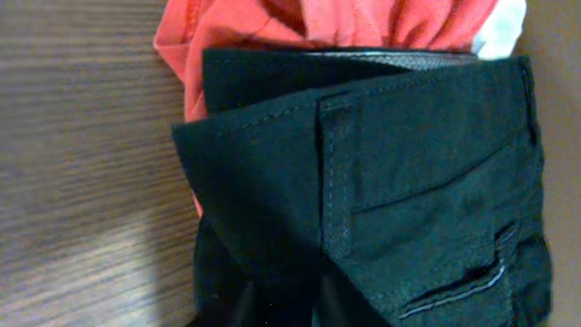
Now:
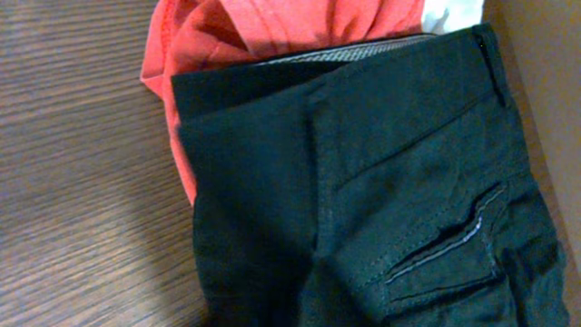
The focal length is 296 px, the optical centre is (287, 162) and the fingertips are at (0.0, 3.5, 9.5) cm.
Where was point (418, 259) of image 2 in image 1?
[439, 298]
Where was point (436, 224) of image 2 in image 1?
[463, 263]
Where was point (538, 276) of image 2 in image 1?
[536, 323]
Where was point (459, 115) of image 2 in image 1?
[501, 148]
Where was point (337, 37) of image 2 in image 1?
[399, 40]
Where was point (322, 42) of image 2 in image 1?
[384, 41]
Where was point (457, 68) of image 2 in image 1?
[505, 97]
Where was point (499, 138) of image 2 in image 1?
[525, 177]
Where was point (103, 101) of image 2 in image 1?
[103, 64]
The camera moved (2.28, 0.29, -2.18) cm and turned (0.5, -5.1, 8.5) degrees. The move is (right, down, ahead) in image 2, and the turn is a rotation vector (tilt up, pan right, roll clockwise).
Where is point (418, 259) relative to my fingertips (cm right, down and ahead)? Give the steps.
In image 1: (439, 298)
Lens distortion: small
Without the rotation = (439, 298) rotated by (-0.5, 5.1, -8.5) degrees = (495, 281)
Parallax in x = 495 - 418 = 77 px
Pixels from centre = 495 - 287 = 208 px
Depth = (focal length × move right - pixels from centre × move ahead) / parallax = (296 × 2.28 - 208 × (-2.18)) / 77 = (674.88 - (-453.44)) / 77 = 1128.32 / 77 = 14.7 cm
Right of the camera = (x - centre x) × depth / focal length = (418 - 287) × 14.7 / 296 = 6.5 cm
Down from the camera = (y - centre y) × depth / focal length = (259 - 162) × 14.7 / 296 = 4.8 cm
From the fingertips = (right, down, depth) - fingertips = (6.5, 4.8, 14.7) - (0.0, 3.5, 9.5) = (6.5, 1.3, 5.2) cm
Is that point where the fingertips would close? no
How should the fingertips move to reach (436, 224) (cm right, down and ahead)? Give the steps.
In image 1: (463, 263)
Lens distortion: small
Without the rotation = (463, 263) rotated by (-0.5, 5.1, -8.5) degrees = (516, 241)
Parallax in x = 516 - 436 = 80 px
Pixels from centre = 516 - 287 = 229 px
Depth = (focal length × move right - pixels from centre × move ahead) / parallax = (296 × 2.28 - 229 × (-2.18)) / 80 = (674.88 - (-499.22)) / 80 = 1174.1 / 80 = 14.7 cm
Right of the camera = (x - centre x) × depth / focal length = (436 - 287) × 14.7 / 296 = 7.4 cm
Down from the camera = (y - centre y) × depth / focal length = (224 - 162) × 14.7 / 296 = 3.1 cm
From the fingertips = (right, down, depth) - fingertips = (7.4, 3.1, 14.7) - (0.0, 3.5, 9.5) = (7.4, -0.4, 5.2) cm
Is that point where the fingertips would close? no
